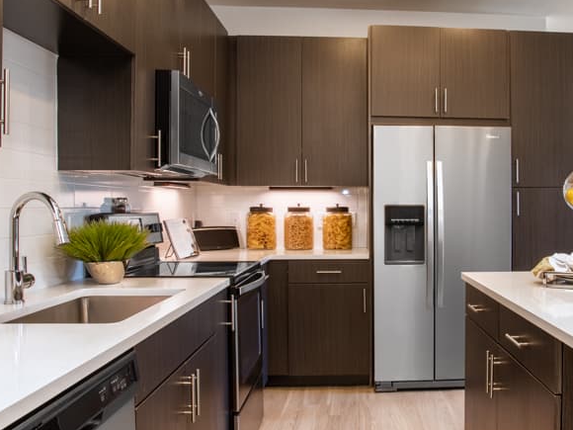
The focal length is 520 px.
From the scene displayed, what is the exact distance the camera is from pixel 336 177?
354 centimetres

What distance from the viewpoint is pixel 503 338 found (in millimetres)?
1680

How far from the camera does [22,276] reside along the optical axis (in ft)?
5.66

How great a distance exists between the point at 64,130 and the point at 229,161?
4.86ft

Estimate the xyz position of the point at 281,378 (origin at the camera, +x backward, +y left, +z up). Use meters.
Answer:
(-3.41, 0.03, -1.07)

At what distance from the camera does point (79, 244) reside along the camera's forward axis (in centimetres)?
204

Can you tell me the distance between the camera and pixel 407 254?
327cm

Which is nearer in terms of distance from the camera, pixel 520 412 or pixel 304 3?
pixel 520 412

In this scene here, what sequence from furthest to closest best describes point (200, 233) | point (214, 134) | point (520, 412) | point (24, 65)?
point (200, 233) > point (214, 134) > point (24, 65) > point (520, 412)

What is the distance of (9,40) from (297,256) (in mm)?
1997

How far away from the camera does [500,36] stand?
3.32 meters

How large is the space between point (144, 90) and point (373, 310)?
194 centimetres

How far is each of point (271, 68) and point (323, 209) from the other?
106cm

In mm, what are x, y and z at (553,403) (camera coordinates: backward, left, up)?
(-1244, -679, -480)

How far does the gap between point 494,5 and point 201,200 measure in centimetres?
254

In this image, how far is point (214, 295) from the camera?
2.05m

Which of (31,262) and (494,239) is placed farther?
(494,239)

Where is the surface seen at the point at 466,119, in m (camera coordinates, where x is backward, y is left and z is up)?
(-3.32, -1.19, 0.63)

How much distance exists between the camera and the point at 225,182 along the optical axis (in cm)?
349

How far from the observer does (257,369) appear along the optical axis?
2.76 meters

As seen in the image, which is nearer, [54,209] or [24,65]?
[54,209]

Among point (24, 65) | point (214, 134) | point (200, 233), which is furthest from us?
point (200, 233)

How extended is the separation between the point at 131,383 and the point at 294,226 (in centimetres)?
250
